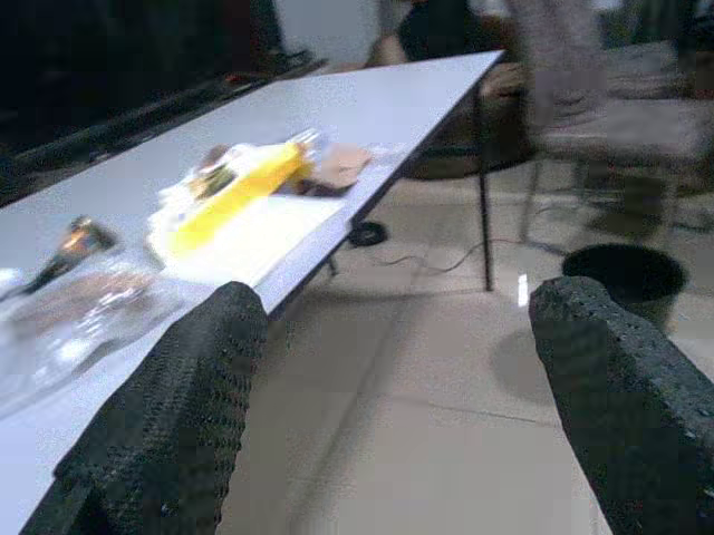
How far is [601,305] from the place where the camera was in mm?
80

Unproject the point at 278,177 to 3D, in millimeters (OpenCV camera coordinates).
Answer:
(-88, -95, 485)

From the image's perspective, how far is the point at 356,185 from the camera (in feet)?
1.717

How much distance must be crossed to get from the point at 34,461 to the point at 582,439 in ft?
0.988

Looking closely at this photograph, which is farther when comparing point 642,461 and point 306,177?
point 306,177

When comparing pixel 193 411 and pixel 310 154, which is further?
pixel 310 154

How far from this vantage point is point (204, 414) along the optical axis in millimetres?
68

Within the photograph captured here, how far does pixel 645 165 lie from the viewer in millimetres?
1093

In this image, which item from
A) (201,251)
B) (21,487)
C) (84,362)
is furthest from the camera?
(201,251)

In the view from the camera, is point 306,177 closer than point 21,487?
No

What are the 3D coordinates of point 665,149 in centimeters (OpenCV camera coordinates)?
(70.9, -27.3, 105.2)

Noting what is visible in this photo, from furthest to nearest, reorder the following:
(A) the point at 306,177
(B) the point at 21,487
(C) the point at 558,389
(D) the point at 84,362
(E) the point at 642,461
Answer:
(A) the point at 306,177
(D) the point at 84,362
(B) the point at 21,487
(C) the point at 558,389
(E) the point at 642,461

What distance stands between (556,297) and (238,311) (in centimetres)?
6.3

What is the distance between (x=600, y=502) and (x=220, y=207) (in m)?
0.444

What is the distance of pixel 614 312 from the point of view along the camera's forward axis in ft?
0.253

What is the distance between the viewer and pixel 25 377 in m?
0.326

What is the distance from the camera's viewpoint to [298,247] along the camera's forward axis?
1.321ft

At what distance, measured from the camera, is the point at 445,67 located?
98.3 cm

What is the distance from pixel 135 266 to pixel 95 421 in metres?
0.429

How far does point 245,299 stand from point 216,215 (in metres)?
0.394

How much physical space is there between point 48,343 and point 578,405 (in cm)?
39.5

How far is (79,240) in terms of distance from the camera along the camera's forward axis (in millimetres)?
454

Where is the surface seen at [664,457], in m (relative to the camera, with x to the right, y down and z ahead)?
(0.040, 0.025, 0.060)
